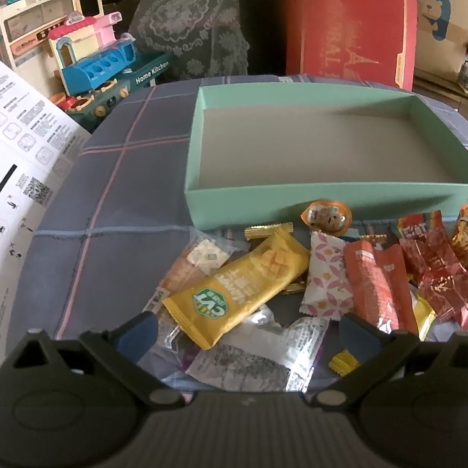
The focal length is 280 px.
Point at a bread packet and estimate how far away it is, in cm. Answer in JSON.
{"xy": [215, 304], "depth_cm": 21.0}
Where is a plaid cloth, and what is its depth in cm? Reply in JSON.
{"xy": [113, 230], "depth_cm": 29.9}
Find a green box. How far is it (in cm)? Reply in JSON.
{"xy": [270, 149], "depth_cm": 36.8}
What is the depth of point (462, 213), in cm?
24.7
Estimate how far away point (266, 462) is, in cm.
4.0
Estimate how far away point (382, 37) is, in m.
0.516
